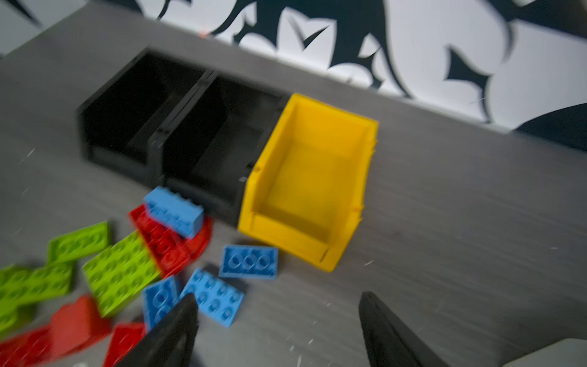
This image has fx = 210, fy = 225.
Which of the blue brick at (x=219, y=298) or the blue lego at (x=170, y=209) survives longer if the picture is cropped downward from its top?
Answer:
the blue brick
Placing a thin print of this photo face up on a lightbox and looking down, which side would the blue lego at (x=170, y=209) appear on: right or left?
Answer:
left
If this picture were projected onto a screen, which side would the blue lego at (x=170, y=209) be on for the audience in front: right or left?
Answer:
left
